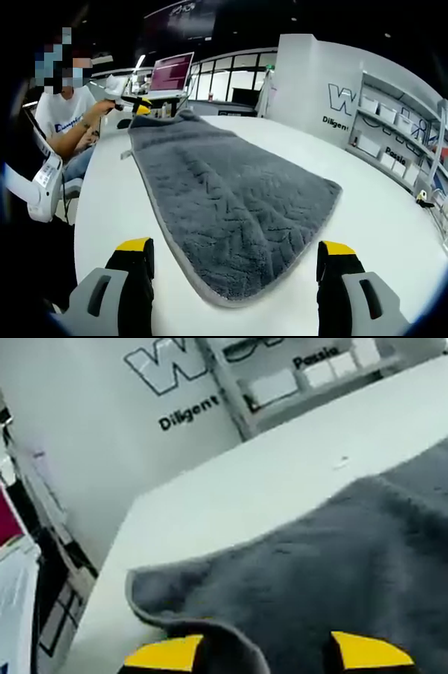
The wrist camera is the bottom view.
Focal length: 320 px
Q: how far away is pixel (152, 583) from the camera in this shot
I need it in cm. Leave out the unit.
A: 33.2
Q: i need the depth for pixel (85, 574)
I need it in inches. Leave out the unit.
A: 100.5
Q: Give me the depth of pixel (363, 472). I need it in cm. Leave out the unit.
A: 42.0
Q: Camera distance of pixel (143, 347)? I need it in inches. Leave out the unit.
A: 94.3
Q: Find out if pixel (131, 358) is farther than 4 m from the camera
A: Nope
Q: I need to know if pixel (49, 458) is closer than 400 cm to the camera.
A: Yep
